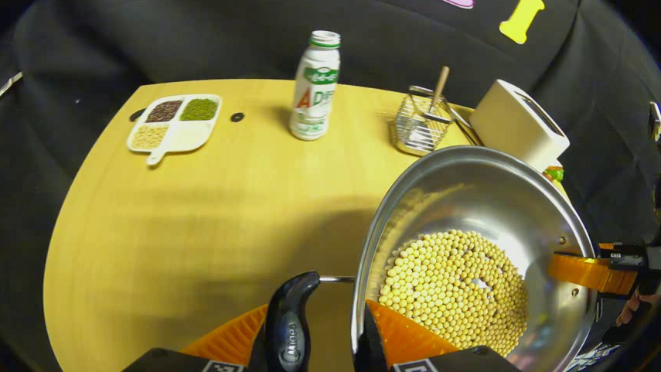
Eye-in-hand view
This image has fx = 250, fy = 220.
[request] Work out how far the pot near <482, 202> is from the camera's viewpoint.
a) 21.9 cm b) 41.8 cm c) 79.9 cm d) 152.6 cm
[reply] a) 21.9 cm
[request] So how far away from us is the bottle near <315, 86> in this picture?
a) 3.7 cm b) 31.6 cm c) 7.6 cm d) 15.5 cm
[reply] b) 31.6 cm
[request] Looking at this photo, what's the depth of the desk near <157, 233>?
a) 25.7 cm b) 4.0 cm c) 7.4 cm d) 13.8 cm
[reply] a) 25.7 cm
[request] depth check: the spot at <375, 129> beyond the spot at <219, 292>?
a) No b) Yes
[reply] b) Yes
[request] Is the spot at <326, 312> nearer the camera than the spot at <506, 125> is?
a) Yes b) No
[reply] a) Yes
[request] Please tell me the depth of the toaster near <518, 124> as seen from the camera.
a) 24.5 cm b) 39.6 cm
[reply] b) 39.6 cm
